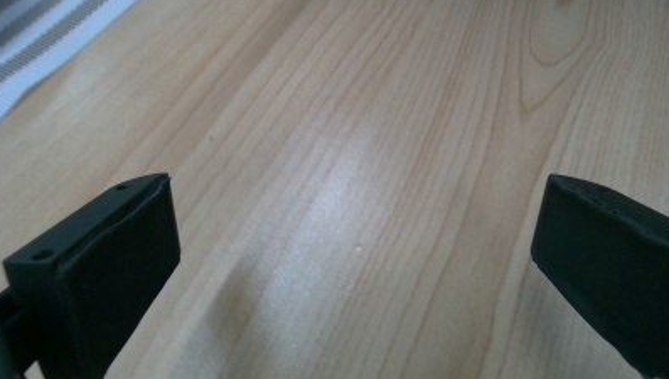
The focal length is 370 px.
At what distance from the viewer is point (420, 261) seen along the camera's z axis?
118mm

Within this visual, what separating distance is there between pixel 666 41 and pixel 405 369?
17.3cm

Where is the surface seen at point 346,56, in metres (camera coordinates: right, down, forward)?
(0.005, -0.059, 0.161)

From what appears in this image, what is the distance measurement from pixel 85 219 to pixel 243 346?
63 millimetres

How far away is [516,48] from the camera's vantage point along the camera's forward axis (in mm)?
158

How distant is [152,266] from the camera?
0.075 meters

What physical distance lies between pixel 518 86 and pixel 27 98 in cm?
20.9

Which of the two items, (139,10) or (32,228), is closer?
(32,228)

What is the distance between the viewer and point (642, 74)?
0.147 m

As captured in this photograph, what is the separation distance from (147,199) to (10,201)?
10.3 centimetres

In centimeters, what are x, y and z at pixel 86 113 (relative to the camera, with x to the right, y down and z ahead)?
(-10.5, -3.2, 15.3)

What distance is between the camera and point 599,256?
0.072 m

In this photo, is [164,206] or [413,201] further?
[413,201]

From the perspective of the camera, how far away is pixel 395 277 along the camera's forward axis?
0.116 metres

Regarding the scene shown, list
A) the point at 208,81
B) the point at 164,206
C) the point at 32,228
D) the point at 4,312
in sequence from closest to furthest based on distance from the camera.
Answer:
1. the point at 4,312
2. the point at 164,206
3. the point at 32,228
4. the point at 208,81

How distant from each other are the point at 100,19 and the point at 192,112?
0.277 ft

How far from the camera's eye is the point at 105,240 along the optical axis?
0.062 meters

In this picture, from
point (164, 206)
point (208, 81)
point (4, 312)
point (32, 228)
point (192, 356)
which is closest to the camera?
point (4, 312)

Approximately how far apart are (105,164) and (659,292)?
167 millimetres

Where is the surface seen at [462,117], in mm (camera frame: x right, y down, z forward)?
(50, -28, 142)

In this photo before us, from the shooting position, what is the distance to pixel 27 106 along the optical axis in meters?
0.157

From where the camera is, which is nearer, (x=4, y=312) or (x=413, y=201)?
(x=4, y=312)

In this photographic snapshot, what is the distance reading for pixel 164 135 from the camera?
0.146 m
